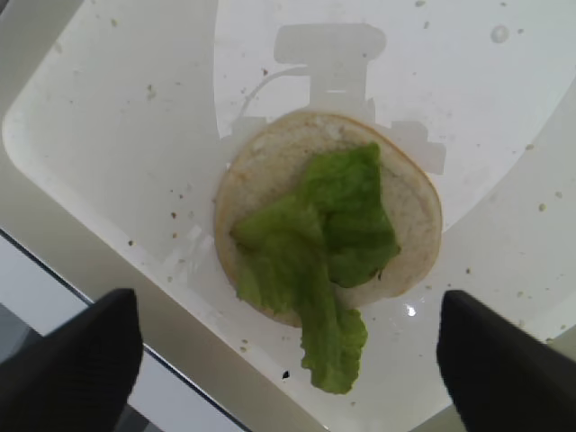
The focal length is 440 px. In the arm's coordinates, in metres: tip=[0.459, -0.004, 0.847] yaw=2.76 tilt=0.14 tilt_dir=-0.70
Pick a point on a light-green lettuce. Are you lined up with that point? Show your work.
Light-green lettuce: at (314, 234)
Going straight down, the gripper lands at: (304, 258)
Error right in the image ≈ 0.004 m
Error up in the image ≈ 0.010 m
Image right, in the arm's axes = (cos(yaw), sin(yaw)) = (cos(2.76), sin(2.76)) = (-0.928, 0.372)
Image up, in the arm's axes = (-sin(yaw), cos(yaw)) = (-0.372, -0.928)
Move = error right * image right + error up * image up = 0.004 * (-0.928, 0.372) + 0.010 * (-0.372, -0.928) = (-0.007, -0.008) m
New position = tip + move = (0.459, -0.004) + (-0.007, -0.008) = (0.452, -0.012) m
Length of the move = sqrt((-0.007)^2 + (-0.008)^2) = 0.011 m
Lined up (within 0.02 m)? 0.011 < 0.02, so yes
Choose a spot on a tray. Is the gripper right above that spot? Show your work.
Tray: at (127, 117)
Going straight down, the gripper lands at: (304, 258)
Error right in the image ≈ -0.076 m
Error up in the image ≈ 0.044 m
Image right, in the arm's axes = (cos(yaw), sin(yaw)) = (cos(2.76), sin(2.76)) = (-0.928, 0.372)
Image up, in the arm's axes = (-sin(yaw), cos(yaw)) = (-0.372, -0.928)
Move = error right * image right + error up * image up = -0.076 * (-0.928, 0.372) + 0.044 * (-0.372, -0.928) = (0.054, -0.069) m
New position = tip + move = (0.459, -0.004) + (0.054, -0.069) = (0.513, -0.073) m
Length of the move = sqrt(0.054^2 + (-0.069)^2) = 0.088 m
Lined up (within 0.02 m)? 0.088 >= 0.02, so no
